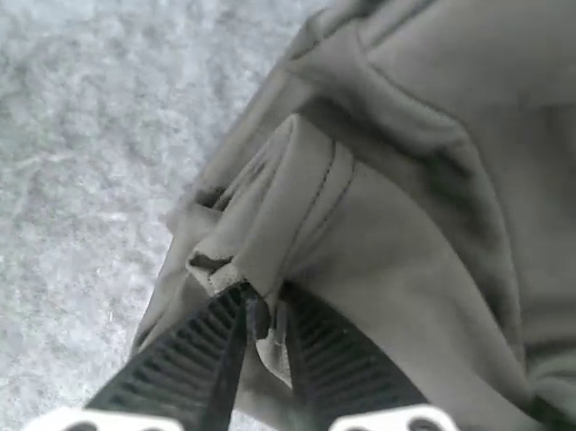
Prompt: Determine the distance from point (x=60, y=365) to the dark shirt located at (x=413, y=181). Report lengths in inches. Round it.
Response: Roughly 7 inches.

Prompt: Estimate depth: the dark shirt located at (x=413, y=181). Report lengths in inches. Round it.
Response: Roughly 6 inches.

Prompt: Which one is closer to the lens, point (x=60, y=365) or point (x=477, y=244), in this image?
Response: Point (x=477, y=244).

Prompt: What's the z-distance of point (x=122, y=227) from the camera? Report lengths in inches. Round it.
Response: Roughly 6 inches.

Prompt: From where this photo was taken, how far away is point (x=286, y=225)? Report lengths in inches. Round it.
Response: Roughly 5 inches.

Prompt: Estimate depth: point (x=243, y=20). Report lengths in inches. Round it.
Response: Roughly 5 inches.

Prompt: Need depth of point (x=146, y=77) from the camera. Report lengths in inches. Round it.
Response: Roughly 5 inches.

